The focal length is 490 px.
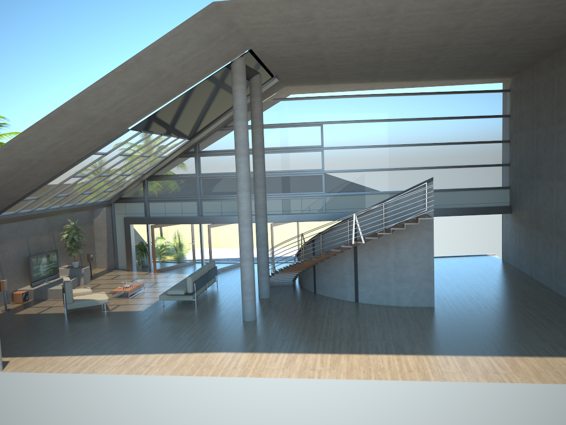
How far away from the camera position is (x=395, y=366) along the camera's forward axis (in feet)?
32.4

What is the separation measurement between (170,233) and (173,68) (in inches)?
426

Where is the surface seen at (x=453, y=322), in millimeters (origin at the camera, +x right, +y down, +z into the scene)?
(4322, 2776, 12460)

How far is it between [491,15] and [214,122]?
9859 mm

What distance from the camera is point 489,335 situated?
11.4 metres

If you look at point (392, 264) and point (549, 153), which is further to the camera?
point (549, 153)

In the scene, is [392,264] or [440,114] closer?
[392,264]

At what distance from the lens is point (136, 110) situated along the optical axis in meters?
12.3

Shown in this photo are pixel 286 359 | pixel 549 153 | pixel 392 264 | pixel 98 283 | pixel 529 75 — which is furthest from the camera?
pixel 98 283

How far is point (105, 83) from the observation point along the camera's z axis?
32.2 ft

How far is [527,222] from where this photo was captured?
17.3m

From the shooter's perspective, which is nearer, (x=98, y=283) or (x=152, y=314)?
(x=152, y=314)

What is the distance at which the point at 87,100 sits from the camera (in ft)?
33.0

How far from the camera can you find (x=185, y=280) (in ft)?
55.0

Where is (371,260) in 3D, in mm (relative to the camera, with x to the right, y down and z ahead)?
(2560, 1372, 14230)

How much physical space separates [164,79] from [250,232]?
441 centimetres

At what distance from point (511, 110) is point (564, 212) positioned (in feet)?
19.3

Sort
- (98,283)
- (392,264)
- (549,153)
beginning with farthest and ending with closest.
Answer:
(98,283) > (549,153) > (392,264)

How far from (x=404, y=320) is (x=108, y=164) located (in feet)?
32.5

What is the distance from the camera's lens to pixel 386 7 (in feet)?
32.0

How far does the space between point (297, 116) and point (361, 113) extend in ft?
8.06

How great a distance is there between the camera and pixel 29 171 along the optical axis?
12.2 meters

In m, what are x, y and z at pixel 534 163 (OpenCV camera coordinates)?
(8.40, -1.64, 16.47)
